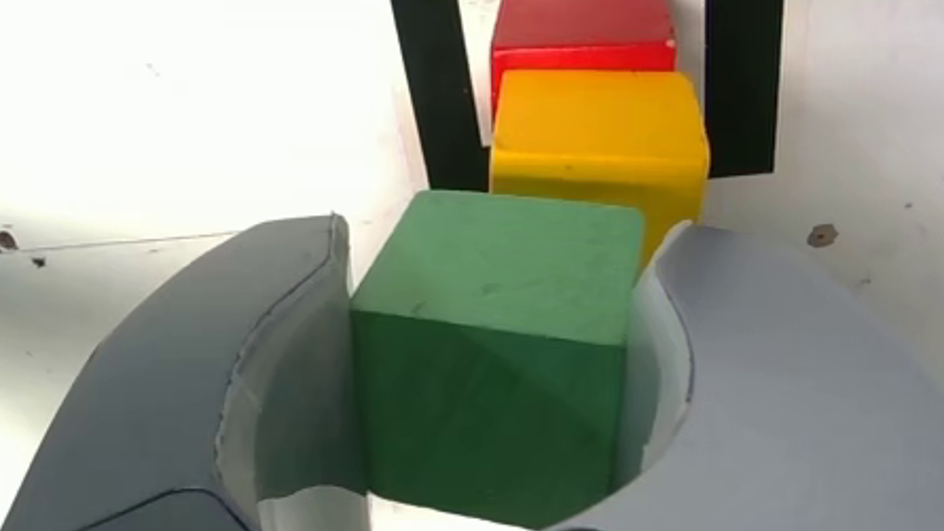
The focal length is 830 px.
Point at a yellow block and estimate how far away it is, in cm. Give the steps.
Position in the image: (583, 136)
Endpoints: (491, 164), (707, 169)
Size in the image = sqrt((707 - 491)^2 + (169 - 164)^2) = 216 px
Real size: about 3.9 cm
Depth = focal length * real size / size in the image = 830 * 3.9 / 216 = 15.0 cm
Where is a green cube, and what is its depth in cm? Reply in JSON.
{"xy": [489, 312], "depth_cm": 10.9}
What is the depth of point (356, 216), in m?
0.270
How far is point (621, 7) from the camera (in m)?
0.197
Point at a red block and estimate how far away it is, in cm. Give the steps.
Position in the image: (578, 30)
Endpoints: (492, 56), (669, 13)
Size in the image = sqrt((669 - 492)^2 + (56 - 13)^2) = 182 px
Real size: about 4.3 cm
Depth = focal length * real size / size in the image = 830 * 4.3 / 182 = 19.6 cm
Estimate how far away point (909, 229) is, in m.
0.232
